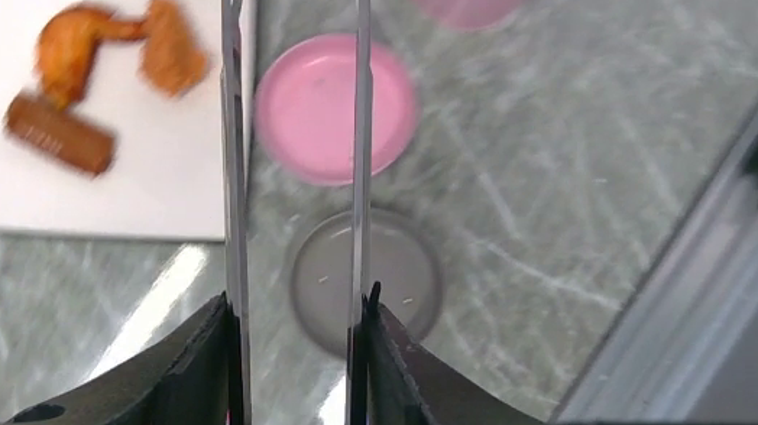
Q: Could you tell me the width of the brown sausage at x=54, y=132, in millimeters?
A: About 32 mm
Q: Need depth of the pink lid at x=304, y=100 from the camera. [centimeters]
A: About 42.1 cm
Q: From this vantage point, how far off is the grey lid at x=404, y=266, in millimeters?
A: About 419 mm
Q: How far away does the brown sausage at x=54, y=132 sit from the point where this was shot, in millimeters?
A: About 384 mm
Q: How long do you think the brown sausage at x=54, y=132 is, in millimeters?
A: About 74 mm
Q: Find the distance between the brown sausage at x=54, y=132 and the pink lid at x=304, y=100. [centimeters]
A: About 17.6 cm
